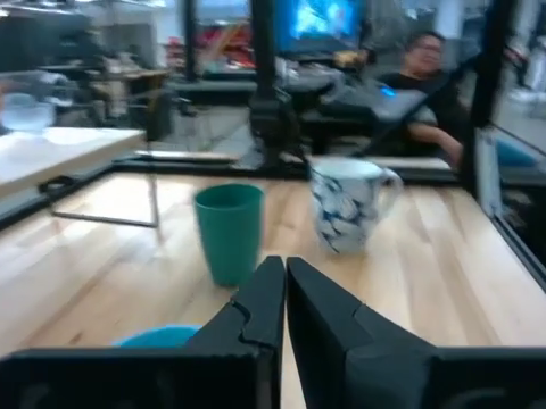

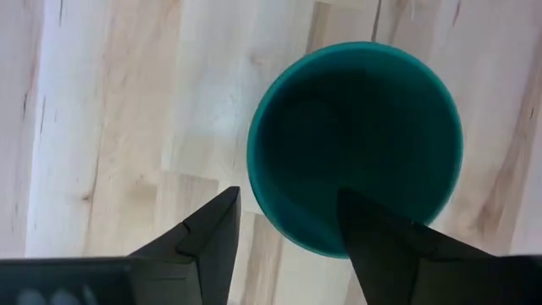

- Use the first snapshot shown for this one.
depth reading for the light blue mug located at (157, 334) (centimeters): 21.8
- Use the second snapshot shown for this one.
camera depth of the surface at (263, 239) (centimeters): 20.7
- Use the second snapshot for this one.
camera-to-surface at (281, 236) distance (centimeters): 20.8
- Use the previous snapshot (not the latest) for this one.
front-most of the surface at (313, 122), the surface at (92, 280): surface at (92, 280)
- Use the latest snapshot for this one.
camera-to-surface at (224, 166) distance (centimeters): 19.9
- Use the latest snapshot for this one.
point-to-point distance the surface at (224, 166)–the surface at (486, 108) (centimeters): 19.6
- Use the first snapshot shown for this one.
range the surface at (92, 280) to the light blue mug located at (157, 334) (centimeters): 26.1
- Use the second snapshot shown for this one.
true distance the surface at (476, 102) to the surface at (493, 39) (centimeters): 4.4
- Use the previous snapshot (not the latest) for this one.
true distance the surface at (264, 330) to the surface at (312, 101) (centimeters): 112.4
